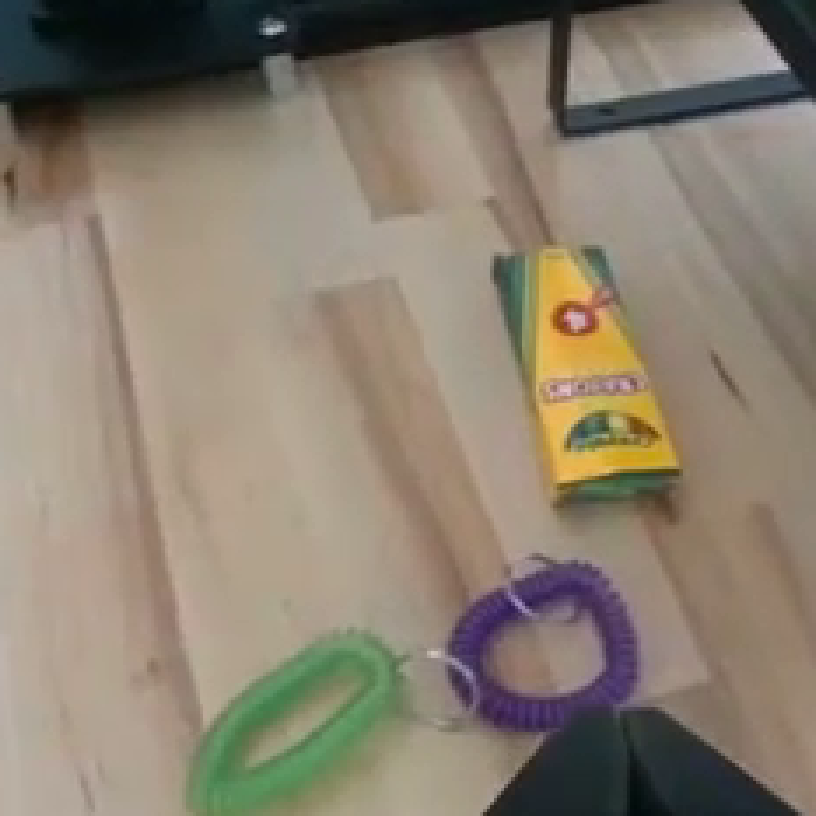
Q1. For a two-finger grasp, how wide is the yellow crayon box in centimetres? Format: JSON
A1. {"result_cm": 3.5}

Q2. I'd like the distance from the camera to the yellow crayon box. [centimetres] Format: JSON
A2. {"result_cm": 33.4}

